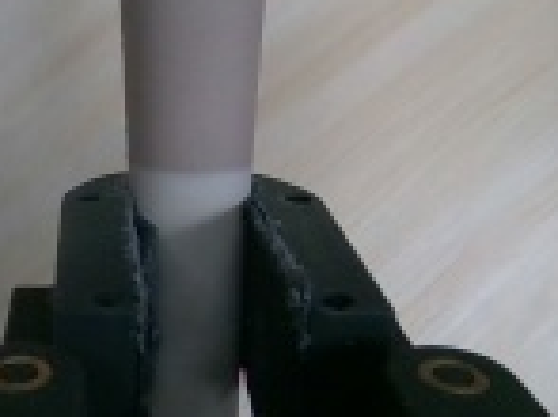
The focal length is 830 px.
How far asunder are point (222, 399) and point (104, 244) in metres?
0.026

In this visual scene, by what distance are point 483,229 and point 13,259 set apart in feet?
0.303

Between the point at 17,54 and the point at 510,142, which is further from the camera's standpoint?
the point at 510,142

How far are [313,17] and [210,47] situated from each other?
8.9 centimetres

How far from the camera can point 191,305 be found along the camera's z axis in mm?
95

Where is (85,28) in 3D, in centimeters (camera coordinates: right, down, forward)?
(-3.7, -3.4, 15.1)

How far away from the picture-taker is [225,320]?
0.097 m

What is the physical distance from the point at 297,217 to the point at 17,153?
0.070 m

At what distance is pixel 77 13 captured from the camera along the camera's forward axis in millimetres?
151

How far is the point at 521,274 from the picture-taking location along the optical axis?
0.175 metres

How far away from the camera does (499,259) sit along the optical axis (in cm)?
17.4

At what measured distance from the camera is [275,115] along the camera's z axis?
16.2 centimetres

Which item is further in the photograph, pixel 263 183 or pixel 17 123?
pixel 17 123

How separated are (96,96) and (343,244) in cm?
7.6

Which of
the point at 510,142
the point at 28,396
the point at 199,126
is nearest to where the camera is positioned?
the point at 28,396

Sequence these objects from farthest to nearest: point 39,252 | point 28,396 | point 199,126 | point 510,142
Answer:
1. point 510,142
2. point 39,252
3. point 199,126
4. point 28,396

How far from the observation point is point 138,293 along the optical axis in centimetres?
7.8

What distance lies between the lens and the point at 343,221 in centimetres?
16.4

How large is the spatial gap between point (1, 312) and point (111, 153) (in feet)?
0.116

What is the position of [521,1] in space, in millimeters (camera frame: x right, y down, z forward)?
(49, -43, 184)

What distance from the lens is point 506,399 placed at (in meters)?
0.074

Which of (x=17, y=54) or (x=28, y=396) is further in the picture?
(x=17, y=54)

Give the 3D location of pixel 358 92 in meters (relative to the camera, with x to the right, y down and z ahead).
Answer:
(0.015, -0.023, 0.168)
